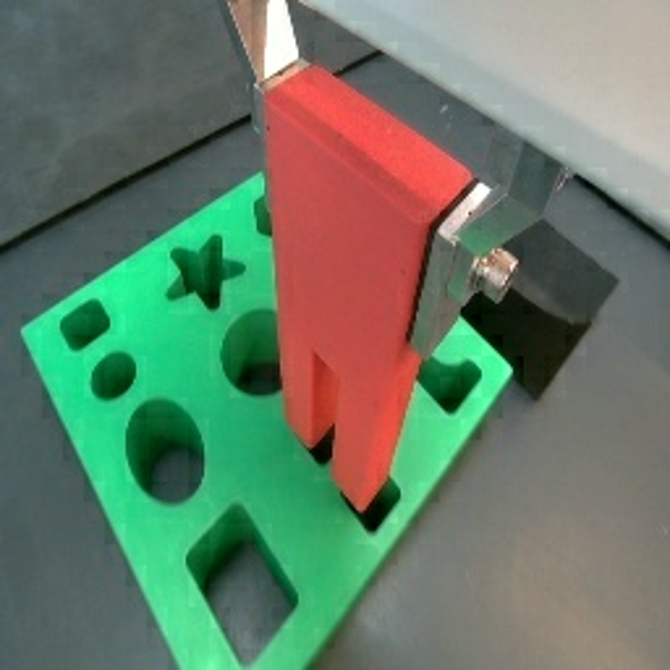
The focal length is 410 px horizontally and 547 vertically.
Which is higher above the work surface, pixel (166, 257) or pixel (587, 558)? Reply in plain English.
Of pixel (166, 257) and pixel (587, 558), pixel (166, 257) is higher.
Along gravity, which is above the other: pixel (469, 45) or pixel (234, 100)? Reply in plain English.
Of pixel (469, 45) and pixel (234, 100), pixel (469, 45) is higher.
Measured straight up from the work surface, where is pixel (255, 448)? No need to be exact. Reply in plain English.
Measured up from the work surface, pixel (255, 448) is at 0.05m.
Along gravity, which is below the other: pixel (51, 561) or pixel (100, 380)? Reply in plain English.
Of pixel (51, 561) and pixel (100, 380), pixel (51, 561) is lower.
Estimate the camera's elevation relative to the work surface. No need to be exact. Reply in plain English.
The lens's height over the work surface is 0.27m.
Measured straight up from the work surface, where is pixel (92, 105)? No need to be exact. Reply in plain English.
Pixel (92, 105) is 0.05m above the work surface.
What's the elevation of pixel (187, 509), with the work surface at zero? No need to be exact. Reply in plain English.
Pixel (187, 509) is 0.05m above the work surface.
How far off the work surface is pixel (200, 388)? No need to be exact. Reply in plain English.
Pixel (200, 388) is 0.05m above the work surface.
